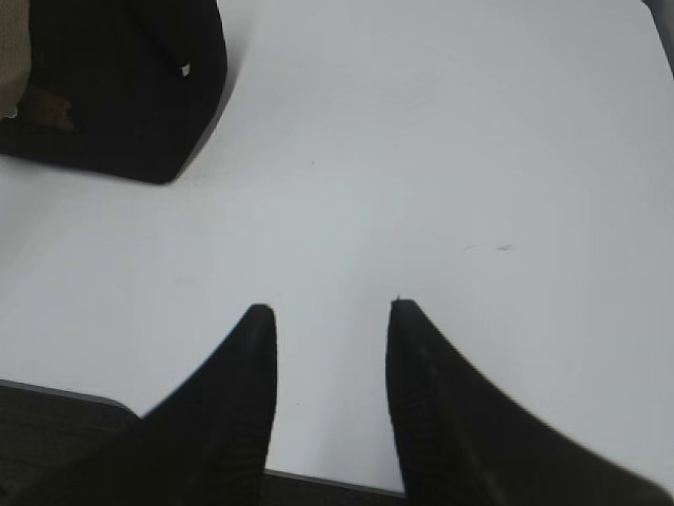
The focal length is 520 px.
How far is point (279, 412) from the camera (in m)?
0.329
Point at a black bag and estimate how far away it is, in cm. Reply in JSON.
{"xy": [127, 85], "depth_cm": 38.4}
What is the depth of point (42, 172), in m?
0.441
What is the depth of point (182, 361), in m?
0.348
